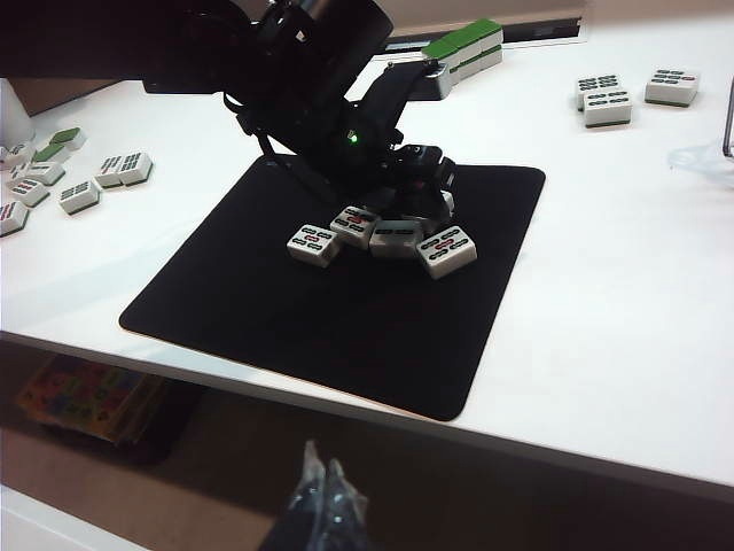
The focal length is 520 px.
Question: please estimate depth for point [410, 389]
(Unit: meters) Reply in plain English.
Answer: The depth of point [410, 389] is 0.392 meters.

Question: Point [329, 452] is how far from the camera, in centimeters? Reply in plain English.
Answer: Point [329, 452] sits 126.8 centimeters from the camera.

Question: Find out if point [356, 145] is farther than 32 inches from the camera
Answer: No

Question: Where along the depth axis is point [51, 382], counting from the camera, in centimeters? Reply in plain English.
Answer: The distance from the camera to point [51, 382] is 131.5 centimeters.

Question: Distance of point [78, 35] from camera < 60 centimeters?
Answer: Yes

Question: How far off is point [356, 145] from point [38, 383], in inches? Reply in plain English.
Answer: The vector from point [38, 383] to point [356, 145] has a length of 51.1 inches.

